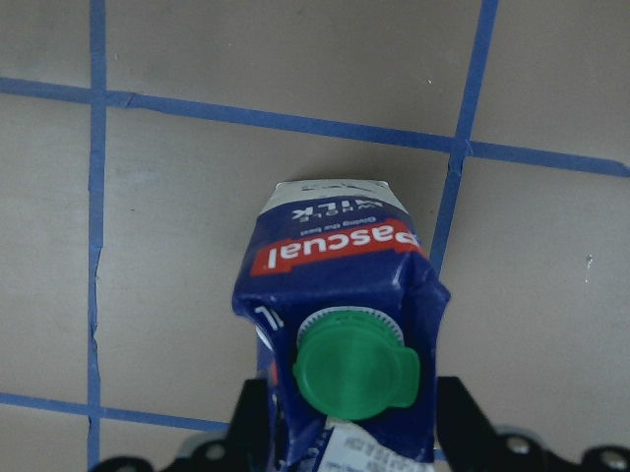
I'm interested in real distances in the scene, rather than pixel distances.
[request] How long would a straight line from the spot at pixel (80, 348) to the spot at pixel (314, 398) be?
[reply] 0.279 meters
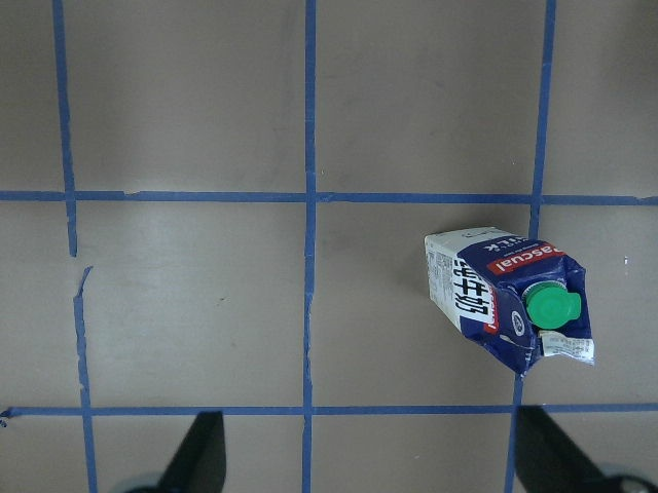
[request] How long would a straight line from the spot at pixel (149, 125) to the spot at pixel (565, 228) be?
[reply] 0.444 meters
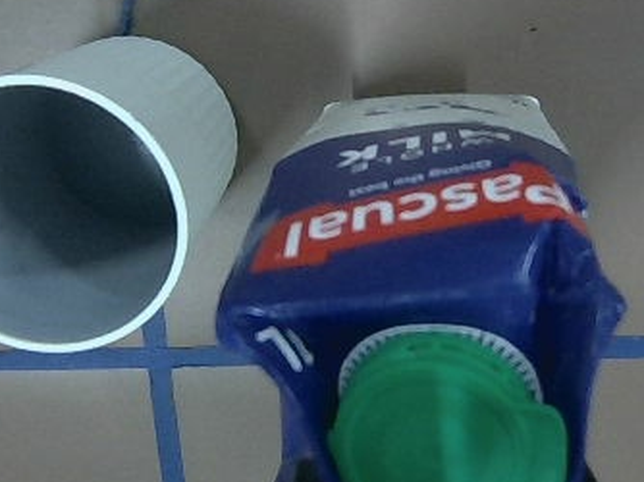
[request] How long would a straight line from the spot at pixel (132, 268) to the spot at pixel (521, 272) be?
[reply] 0.203 meters
